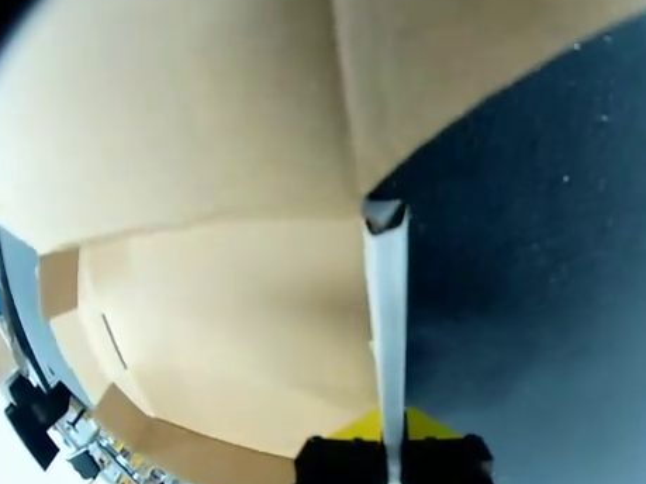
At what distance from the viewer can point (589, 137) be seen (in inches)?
2.19

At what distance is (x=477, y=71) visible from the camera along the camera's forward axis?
6.3 centimetres

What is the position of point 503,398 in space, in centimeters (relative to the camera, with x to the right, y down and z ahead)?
(6.7, 5.9, 8.5)

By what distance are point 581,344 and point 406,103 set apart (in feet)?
0.327

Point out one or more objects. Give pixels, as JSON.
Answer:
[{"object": "thin upright side wall", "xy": [386, 328]}]

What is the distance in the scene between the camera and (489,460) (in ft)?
0.168

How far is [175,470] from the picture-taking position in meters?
0.133

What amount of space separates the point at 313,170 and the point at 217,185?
3.8 cm

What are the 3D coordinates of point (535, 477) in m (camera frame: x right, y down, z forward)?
(0.110, 0.127, 0.090)

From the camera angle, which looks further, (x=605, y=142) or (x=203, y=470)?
(x=203, y=470)

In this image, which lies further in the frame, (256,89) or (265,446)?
(265,446)

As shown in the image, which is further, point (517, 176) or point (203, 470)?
point (203, 470)

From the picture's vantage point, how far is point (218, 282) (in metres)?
0.115

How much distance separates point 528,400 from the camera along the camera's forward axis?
0.267 ft

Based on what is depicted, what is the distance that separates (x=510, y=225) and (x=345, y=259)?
5.2cm

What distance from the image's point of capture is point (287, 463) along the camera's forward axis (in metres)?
0.132

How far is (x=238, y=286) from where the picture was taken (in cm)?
11.2

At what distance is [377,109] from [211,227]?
7.3cm
